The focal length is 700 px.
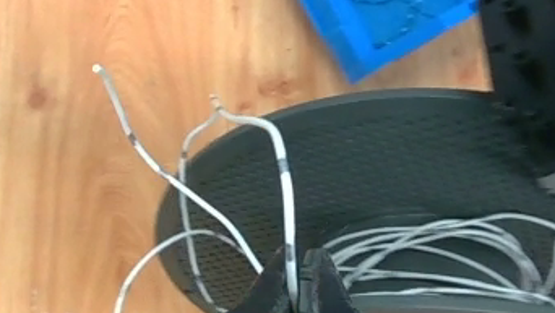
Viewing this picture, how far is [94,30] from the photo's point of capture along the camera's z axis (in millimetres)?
496

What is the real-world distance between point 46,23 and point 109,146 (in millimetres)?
93

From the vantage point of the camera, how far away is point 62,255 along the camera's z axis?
0.461m

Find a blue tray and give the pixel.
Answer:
[398, 8]

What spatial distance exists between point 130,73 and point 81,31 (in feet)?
0.140

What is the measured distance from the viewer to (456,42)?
1.989 feet

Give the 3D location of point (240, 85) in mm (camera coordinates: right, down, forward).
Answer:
(-26, -53, 527)

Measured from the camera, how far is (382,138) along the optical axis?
0.200 m

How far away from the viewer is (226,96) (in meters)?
0.521

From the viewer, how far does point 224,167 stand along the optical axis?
21.8cm

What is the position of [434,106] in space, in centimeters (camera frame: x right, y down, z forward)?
(4.4, -1.4, 19.1)

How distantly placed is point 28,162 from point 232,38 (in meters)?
0.172

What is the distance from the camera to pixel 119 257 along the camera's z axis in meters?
0.473

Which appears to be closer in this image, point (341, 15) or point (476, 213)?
point (476, 213)

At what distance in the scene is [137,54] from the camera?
0.503 metres

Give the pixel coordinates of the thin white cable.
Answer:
(429,252)

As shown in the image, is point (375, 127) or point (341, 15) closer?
point (375, 127)

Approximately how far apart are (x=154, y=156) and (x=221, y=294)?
0.271 metres
